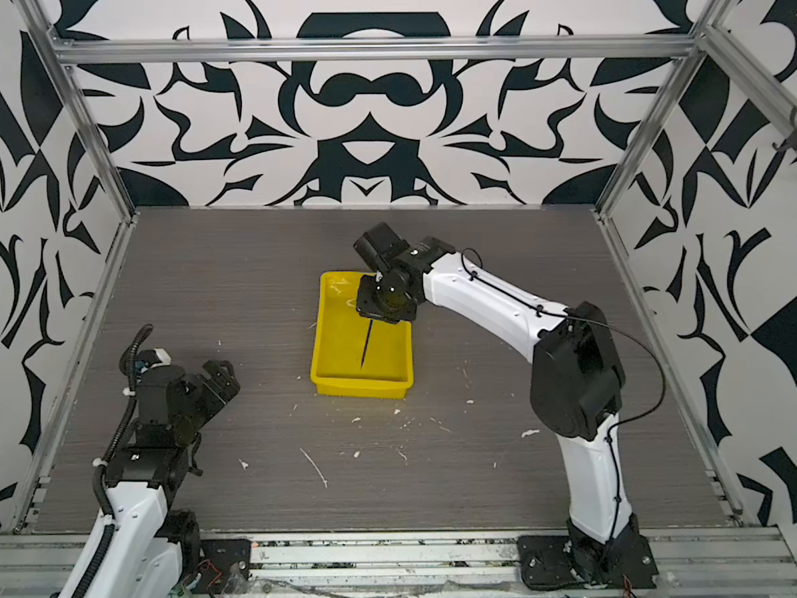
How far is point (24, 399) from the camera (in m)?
0.911
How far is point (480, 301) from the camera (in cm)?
60.5
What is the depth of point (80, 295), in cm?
108.1
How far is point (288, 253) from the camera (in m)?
1.277
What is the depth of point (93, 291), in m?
1.143
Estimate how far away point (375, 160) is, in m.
1.182
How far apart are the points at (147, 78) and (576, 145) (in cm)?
93.4
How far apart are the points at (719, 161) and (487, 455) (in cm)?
67.0
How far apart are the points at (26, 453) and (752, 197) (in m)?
1.319
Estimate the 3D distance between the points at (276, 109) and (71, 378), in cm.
68.9
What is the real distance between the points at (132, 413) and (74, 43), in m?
0.708
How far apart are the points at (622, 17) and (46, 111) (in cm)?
112.3
